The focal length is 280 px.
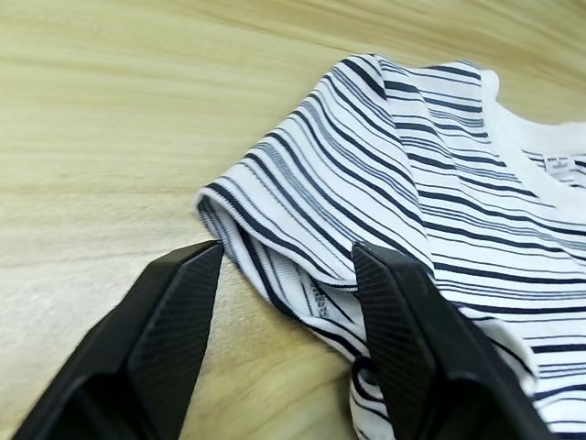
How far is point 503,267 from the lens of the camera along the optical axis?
5.43 inches

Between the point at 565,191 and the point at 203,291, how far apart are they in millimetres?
234

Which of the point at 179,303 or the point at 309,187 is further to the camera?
the point at 309,187

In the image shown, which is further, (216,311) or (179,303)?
(216,311)

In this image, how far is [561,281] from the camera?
0.149 m

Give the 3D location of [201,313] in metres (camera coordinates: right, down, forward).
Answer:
(-0.027, 0.023, 0.081)

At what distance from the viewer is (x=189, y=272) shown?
2.77 inches

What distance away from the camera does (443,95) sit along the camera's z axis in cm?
17.3

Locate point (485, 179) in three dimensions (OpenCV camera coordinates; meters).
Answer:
(0.111, -0.033, 0.163)

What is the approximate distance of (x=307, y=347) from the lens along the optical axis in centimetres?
9.7

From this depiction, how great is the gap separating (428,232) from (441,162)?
0.152 feet

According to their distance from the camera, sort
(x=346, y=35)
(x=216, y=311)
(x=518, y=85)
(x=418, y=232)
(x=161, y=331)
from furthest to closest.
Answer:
1. (x=518, y=85)
2. (x=346, y=35)
3. (x=418, y=232)
4. (x=216, y=311)
5. (x=161, y=331)

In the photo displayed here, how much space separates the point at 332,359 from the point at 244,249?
5.0cm

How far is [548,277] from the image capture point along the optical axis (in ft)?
0.480

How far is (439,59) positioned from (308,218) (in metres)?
0.198

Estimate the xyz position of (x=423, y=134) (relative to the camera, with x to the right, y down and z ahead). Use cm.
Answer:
(7.0, -5.6, 15.3)

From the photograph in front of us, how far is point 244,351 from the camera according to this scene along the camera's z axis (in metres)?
0.089

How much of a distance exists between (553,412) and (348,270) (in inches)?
4.06

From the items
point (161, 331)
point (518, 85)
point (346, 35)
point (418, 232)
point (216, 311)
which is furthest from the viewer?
point (518, 85)

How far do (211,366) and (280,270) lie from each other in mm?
37

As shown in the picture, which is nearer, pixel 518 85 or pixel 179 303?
pixel 179 303

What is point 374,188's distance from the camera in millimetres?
130

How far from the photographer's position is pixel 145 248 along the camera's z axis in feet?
0.294
